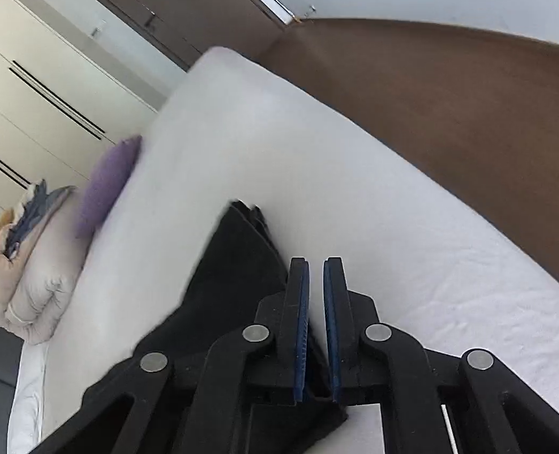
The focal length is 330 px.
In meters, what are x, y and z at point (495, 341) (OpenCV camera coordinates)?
(0.121, 0.070, 0.153)

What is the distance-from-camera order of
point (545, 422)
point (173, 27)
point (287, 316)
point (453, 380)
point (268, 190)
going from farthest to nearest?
1. point (173, 27)
2. point (268, 190)
3. point (287, 316)
4. point (453, 380)
5. point (545, 422)

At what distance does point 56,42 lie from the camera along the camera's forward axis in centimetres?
164.5

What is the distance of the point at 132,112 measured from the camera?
2.09 meters

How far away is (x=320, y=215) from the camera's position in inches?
11.90

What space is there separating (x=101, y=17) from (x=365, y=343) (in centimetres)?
298.5

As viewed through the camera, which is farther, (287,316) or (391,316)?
(391,316)

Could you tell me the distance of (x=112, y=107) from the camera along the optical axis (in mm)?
2017

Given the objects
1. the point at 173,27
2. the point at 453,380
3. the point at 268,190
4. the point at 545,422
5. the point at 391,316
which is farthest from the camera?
the point at 173,27

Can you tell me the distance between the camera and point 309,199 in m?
0.32

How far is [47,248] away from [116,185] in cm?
38.4

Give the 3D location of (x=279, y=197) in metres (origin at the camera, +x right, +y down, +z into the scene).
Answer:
(0.000, -0.032, 0.360)

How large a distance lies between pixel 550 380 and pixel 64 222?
56.79 inches

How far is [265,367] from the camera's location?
7.8 centimetres

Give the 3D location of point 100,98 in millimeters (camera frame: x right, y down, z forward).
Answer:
(-1296, -858, 1952)

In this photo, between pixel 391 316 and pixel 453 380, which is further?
pixel 391 316

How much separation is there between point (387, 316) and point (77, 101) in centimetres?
247.1

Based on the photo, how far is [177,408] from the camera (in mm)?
71

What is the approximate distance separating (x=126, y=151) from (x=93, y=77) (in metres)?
1.37

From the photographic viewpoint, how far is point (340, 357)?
0.08m

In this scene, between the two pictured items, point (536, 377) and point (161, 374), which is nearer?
point (161, 374)

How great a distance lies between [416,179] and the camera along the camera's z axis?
0.801 feet

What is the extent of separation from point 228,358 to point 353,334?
0.03 m
